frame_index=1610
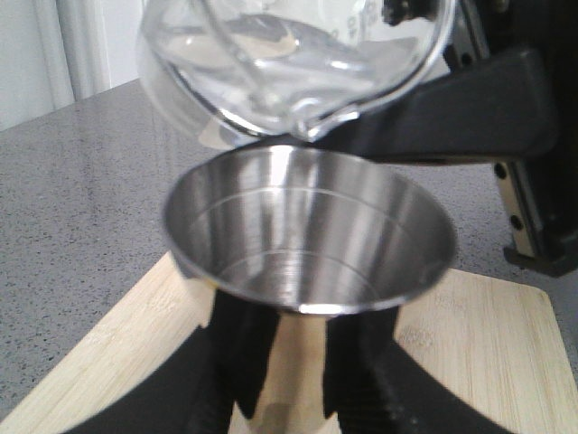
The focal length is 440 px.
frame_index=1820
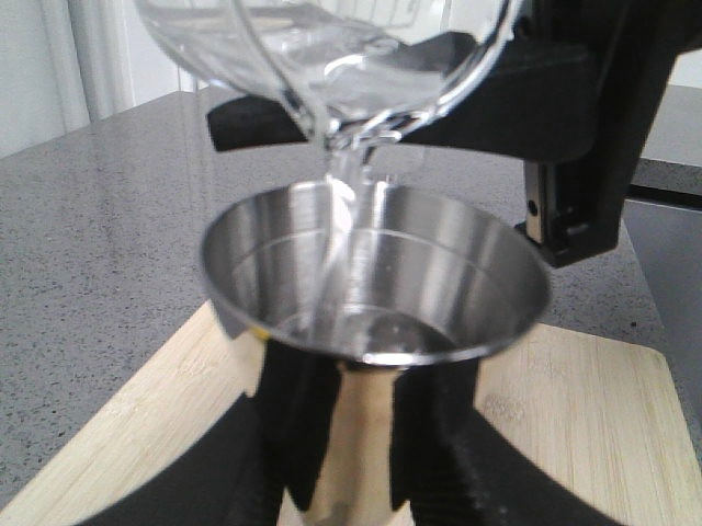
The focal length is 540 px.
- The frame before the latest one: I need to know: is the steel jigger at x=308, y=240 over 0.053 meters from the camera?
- yes
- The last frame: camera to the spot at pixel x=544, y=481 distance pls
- I'd estimate 0.072 meters.
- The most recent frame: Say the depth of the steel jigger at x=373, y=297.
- Maybe 0.098 meters.
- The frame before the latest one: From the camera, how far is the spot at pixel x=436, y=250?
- 0.074 meters, roughly.
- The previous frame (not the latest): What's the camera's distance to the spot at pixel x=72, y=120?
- Its depth is about 0.616 meters.
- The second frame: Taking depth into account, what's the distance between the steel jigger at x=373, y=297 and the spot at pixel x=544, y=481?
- It's about 0.040 meters.
